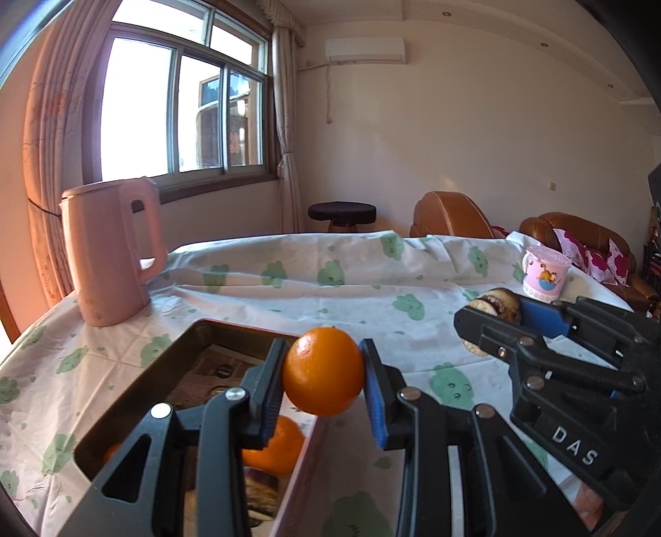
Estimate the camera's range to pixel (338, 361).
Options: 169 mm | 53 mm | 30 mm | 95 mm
95 mm
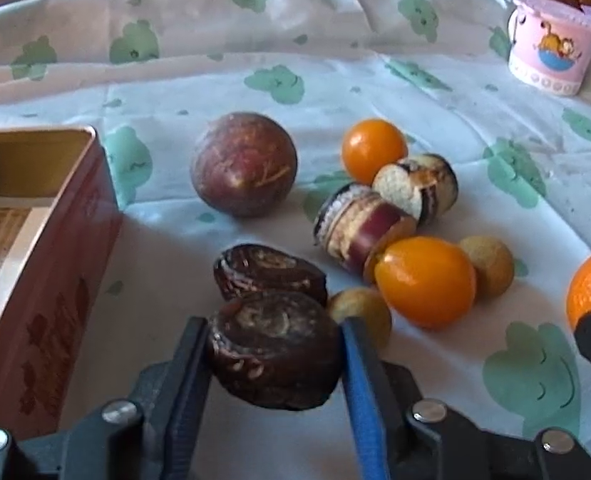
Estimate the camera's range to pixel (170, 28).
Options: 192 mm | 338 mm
338 mm
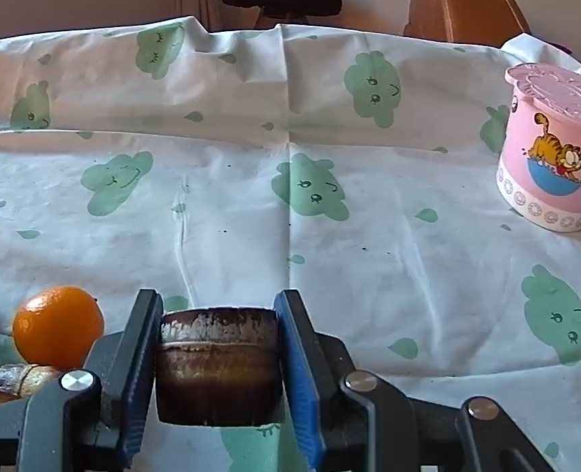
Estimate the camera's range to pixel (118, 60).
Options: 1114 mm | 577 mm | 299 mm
299 mm
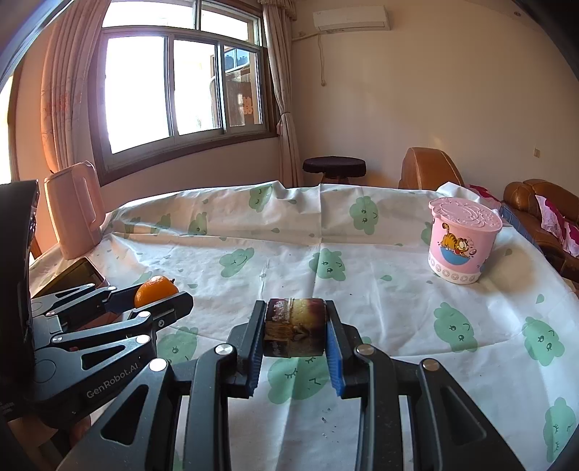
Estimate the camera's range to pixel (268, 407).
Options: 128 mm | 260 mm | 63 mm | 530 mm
128 mm
